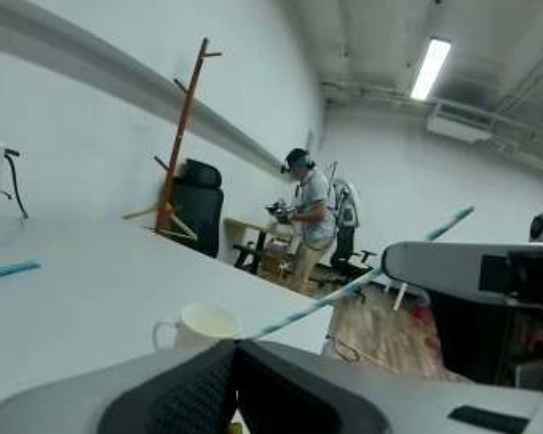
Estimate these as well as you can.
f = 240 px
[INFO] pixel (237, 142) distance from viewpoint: 2.17 m.
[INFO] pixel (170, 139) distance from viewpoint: 1.37 m.
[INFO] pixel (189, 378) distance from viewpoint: 0.07 m.
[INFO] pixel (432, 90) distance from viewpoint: 3.34 m.
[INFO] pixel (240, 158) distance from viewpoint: 2.30 m.
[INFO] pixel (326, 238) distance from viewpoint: 2.16 m.
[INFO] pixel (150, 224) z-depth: 1.33 m.
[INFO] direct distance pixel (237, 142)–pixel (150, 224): 1.19 m.
